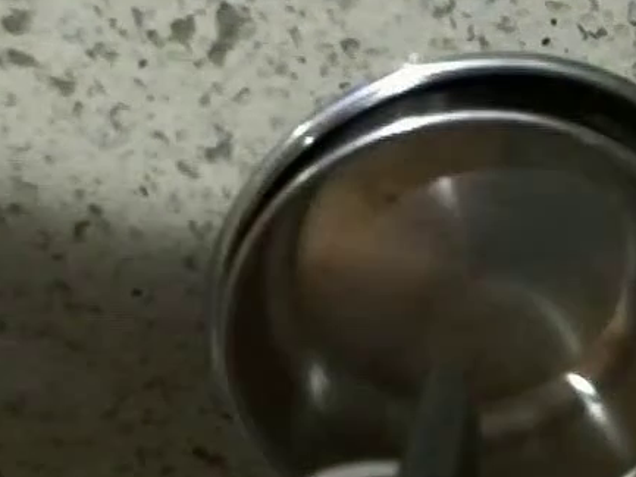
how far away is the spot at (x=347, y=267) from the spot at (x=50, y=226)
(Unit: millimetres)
About 69mm
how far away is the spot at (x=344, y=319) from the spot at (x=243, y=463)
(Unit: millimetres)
About 54mm
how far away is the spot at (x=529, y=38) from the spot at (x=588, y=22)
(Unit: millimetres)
About 14mm
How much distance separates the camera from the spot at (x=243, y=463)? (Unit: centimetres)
About 30.3cm
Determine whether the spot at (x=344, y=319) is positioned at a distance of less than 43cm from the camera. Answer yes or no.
Yes
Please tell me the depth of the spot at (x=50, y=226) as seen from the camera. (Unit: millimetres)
About 276mm
